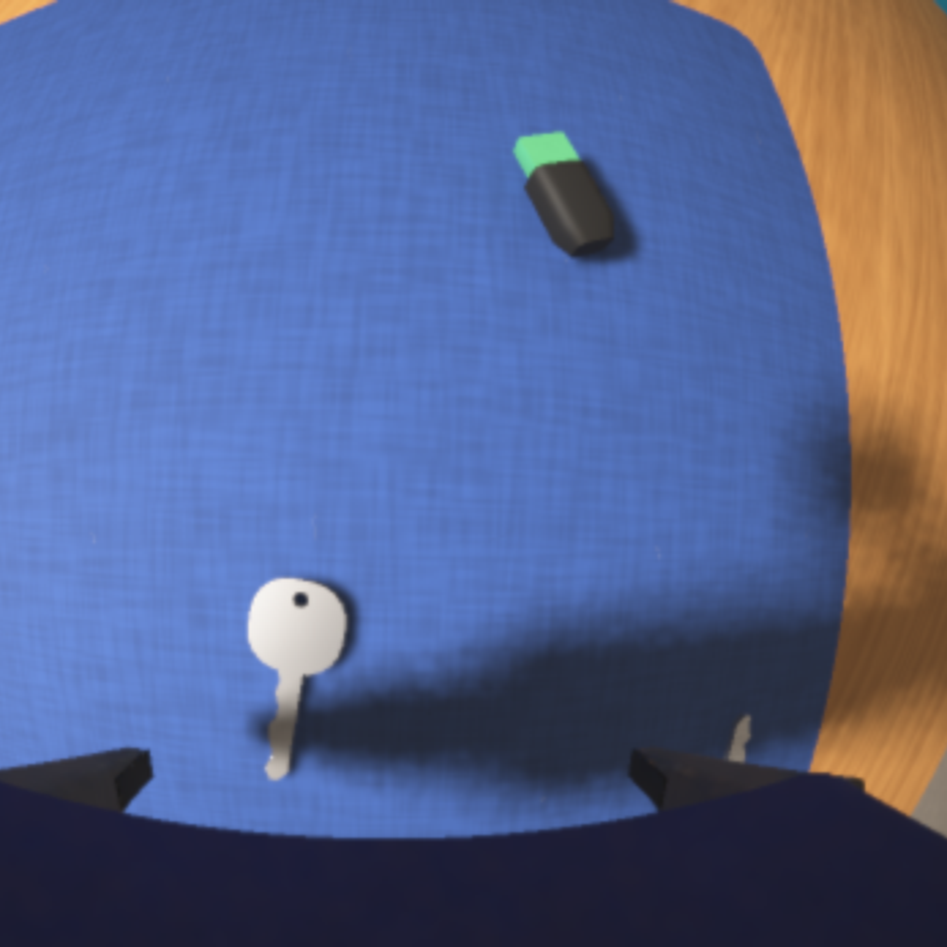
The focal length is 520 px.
Estimate how far the plug sits to the left or right of the gripper tips. Roughly is fine.
=> Right 4 centimetres.
Estimate how far pixel x=618, y=200 sits to the left or right of the gripper tips. Roughly is fine.
=> Right 7 centimetres.
Estimate how far pixel x=99, y=429 sits to the left or right of the gripper tips. Roughly is fine.
=> Left 8 centimetres.
Estimate how far pixel x=757, y=72 sits to the left or right of the gripper tips. Roughly is fine.
=> Right 15 centimetres.
Looking at the wrist feed, should the fingers be moved up or down to point at pixel x=618, y=200?
=> Up.
Should the jaws be shifted right to match up with the key at x=293, y=648?
=> No.
For this image, determine the depth of the plug. Roughly is fine.
=> About 11 centimetres.
